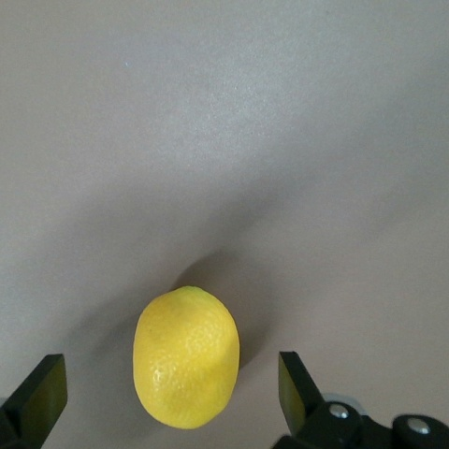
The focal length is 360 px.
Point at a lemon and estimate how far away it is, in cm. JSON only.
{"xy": [185, 357], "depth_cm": 19.1}
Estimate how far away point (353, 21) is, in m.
0.223
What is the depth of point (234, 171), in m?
0.235
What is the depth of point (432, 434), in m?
0.092
